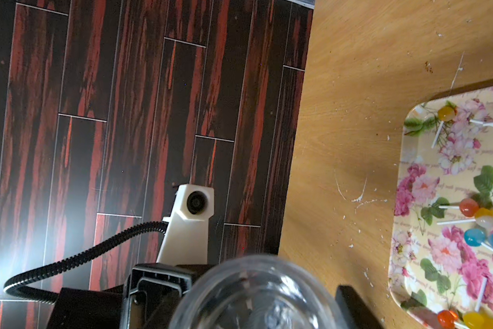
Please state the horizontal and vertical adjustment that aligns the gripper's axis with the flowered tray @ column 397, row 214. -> right 16.7 cm, then down 11.0 cm
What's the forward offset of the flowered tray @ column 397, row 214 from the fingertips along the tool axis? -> about 18.7 cm
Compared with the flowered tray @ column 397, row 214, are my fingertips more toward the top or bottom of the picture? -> bottom
